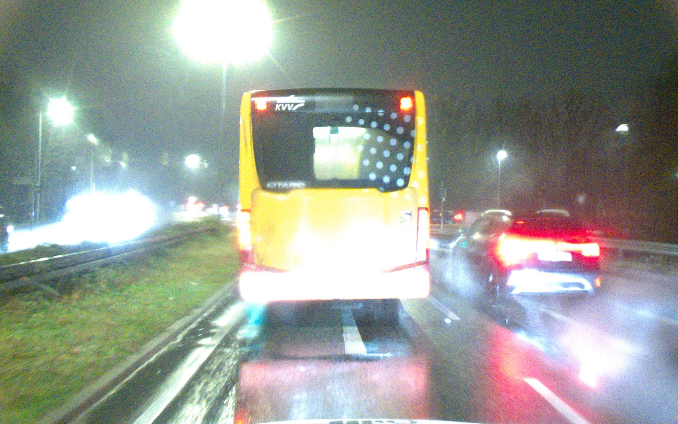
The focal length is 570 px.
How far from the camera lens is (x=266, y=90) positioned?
23.5 ft

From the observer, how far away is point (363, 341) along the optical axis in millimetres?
7042

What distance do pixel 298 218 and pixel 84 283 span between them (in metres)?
4.02

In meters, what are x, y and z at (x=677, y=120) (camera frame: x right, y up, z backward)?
(17.41, 4.39, -29.78)

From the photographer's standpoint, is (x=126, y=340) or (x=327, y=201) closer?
(x=126, y=340)

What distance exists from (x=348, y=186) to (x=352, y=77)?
4.37 feet

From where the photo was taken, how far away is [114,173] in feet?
204

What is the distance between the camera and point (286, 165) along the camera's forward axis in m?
7.12

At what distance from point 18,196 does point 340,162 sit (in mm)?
43586

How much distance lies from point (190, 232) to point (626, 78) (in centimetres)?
3342

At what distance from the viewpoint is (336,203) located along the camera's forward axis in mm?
7111

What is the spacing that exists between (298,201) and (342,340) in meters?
1.73

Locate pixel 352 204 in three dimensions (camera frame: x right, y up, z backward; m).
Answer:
(0.10, 0.06, -7.14)

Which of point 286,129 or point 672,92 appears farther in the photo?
point 672,92

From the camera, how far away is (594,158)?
5.51m

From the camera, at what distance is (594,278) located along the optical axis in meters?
8.85

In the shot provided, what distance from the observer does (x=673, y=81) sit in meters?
29.4

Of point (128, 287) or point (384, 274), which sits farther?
point (128, 287)

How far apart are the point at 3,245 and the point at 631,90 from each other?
133 feet

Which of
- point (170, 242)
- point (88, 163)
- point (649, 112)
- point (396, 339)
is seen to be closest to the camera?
point (396, 339)

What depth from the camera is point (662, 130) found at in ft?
103

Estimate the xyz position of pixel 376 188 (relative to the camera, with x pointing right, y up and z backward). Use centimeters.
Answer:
(40, 25, -718)

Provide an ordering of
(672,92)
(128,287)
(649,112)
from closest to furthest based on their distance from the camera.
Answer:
(128,287)
(672,92)
(649,112)
